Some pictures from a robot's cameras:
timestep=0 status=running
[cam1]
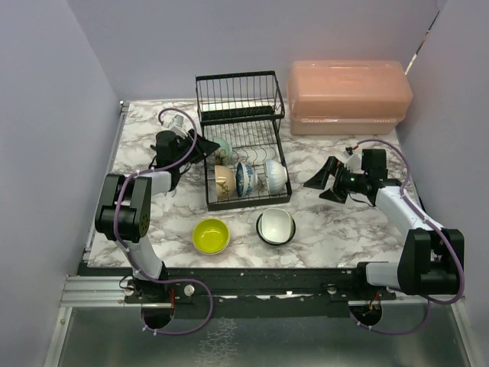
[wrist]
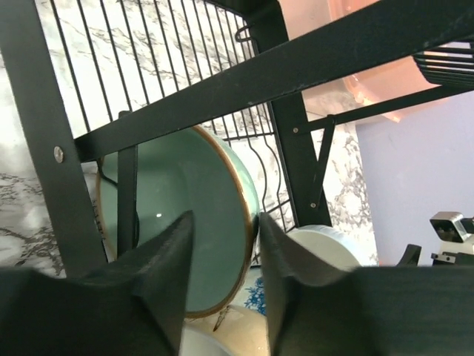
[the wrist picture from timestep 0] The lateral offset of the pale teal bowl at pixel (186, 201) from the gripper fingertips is 28 millimetres to the left.
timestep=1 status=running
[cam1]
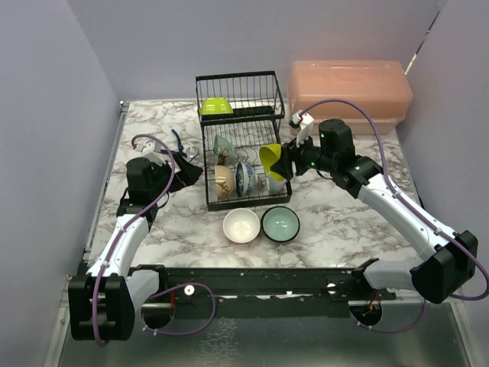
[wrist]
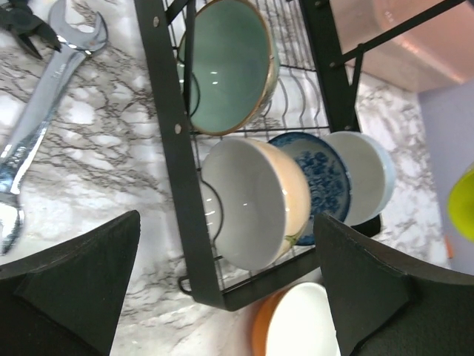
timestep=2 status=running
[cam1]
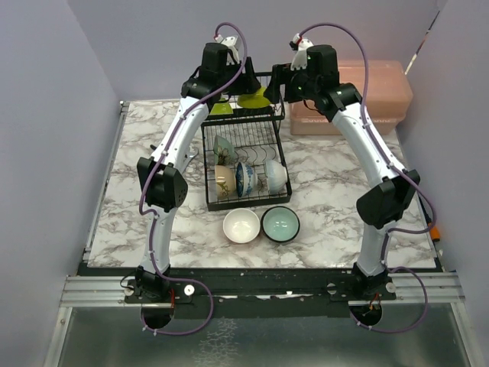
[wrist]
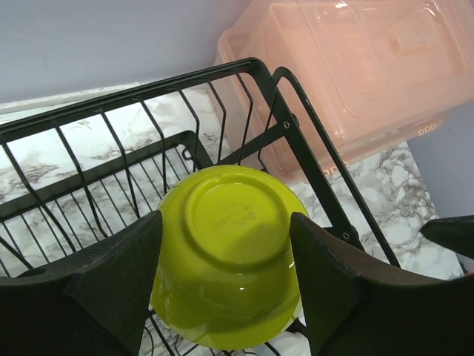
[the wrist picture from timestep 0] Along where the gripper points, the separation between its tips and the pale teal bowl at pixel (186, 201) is 31 millimetres.
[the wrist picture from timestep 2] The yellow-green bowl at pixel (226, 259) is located 22 millimetres from the end effector's fingertips.
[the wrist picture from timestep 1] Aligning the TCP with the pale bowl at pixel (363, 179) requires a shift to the right.
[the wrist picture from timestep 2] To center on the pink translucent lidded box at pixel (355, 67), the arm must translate right.
